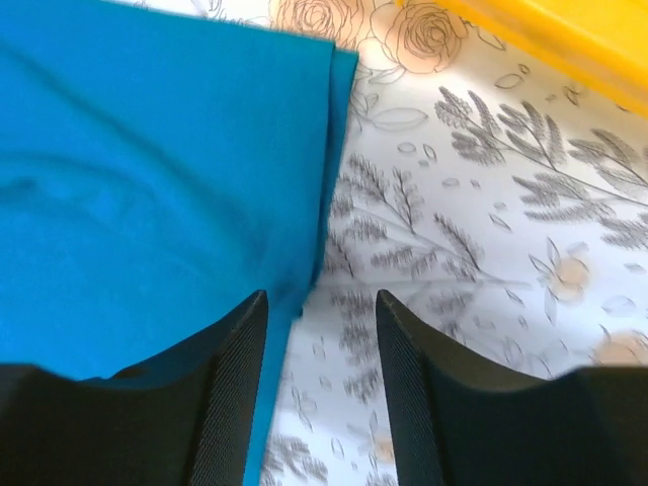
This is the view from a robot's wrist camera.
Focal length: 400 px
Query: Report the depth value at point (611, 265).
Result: 14.8 centimetres
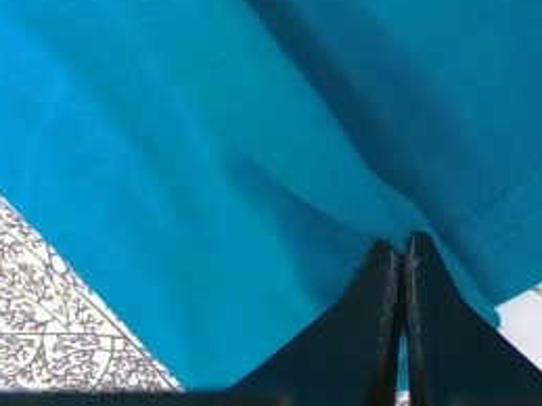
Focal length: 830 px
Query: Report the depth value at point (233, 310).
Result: 18.7 centimetres
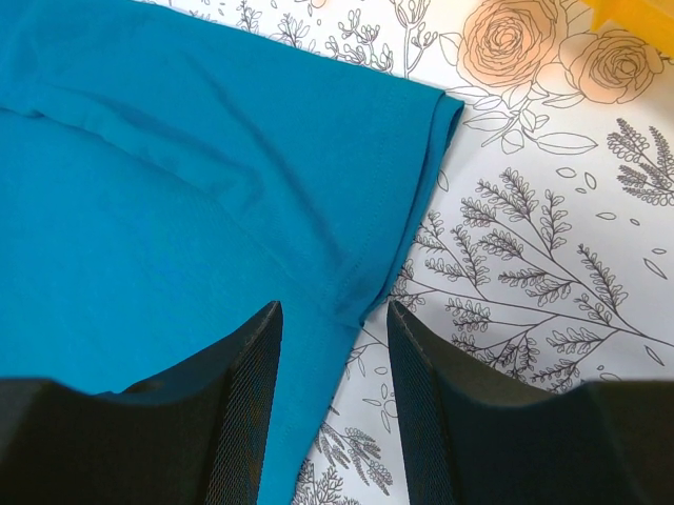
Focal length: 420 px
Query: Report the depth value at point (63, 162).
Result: 30.2 centimetres
